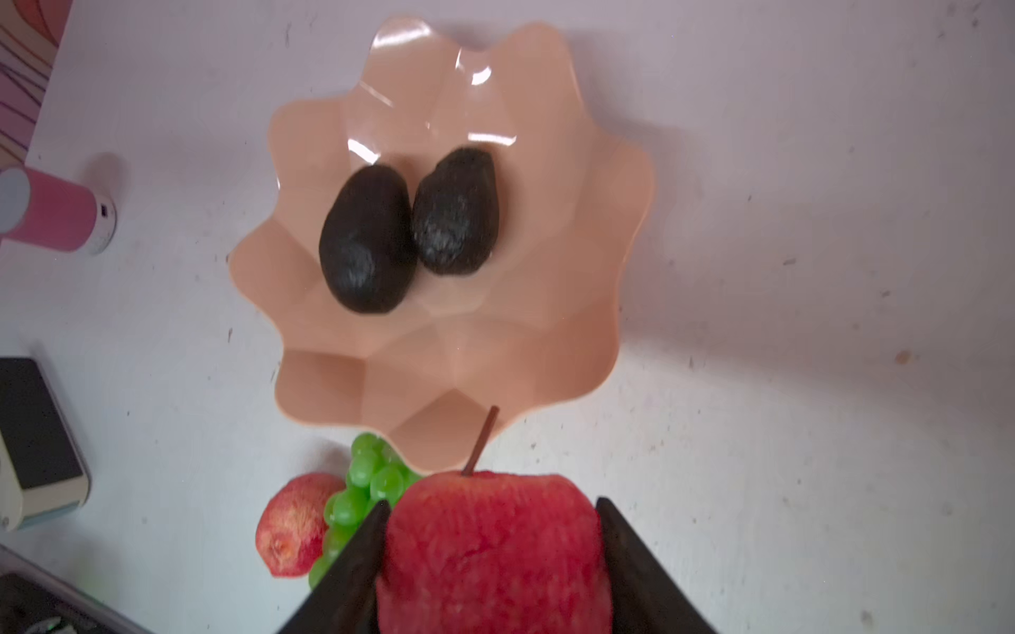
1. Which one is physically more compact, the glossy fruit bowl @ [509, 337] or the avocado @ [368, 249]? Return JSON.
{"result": "avocado"}
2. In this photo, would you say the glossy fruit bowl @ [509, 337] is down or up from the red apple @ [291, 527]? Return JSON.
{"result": "up"}
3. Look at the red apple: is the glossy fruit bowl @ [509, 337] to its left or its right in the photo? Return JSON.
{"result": "right"}
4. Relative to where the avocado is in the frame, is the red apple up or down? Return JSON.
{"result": "down"}
